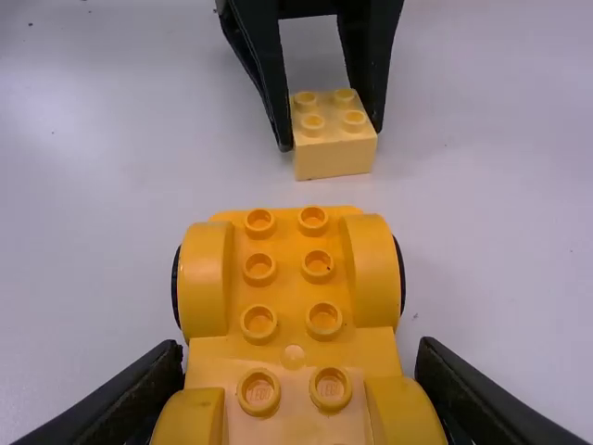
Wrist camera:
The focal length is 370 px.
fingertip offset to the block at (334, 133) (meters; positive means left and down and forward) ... [-0.013, -0.044, 0.071]
